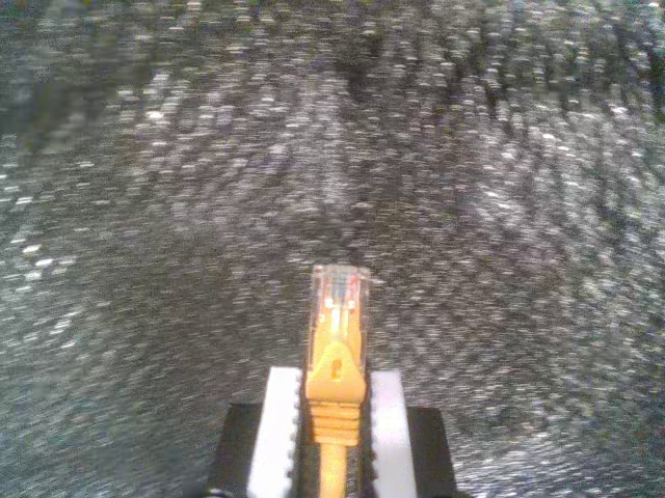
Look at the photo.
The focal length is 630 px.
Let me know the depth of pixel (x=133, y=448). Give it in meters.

roughly 0.326 meters

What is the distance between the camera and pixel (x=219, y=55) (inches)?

roughly 12.0 inches

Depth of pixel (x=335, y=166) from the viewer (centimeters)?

roughly 30.5 centimeters

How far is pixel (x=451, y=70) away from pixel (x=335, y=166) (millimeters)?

roughly 70 millimeters

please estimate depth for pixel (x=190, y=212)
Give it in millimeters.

roughly 314 millimeters

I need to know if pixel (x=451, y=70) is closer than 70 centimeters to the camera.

yes

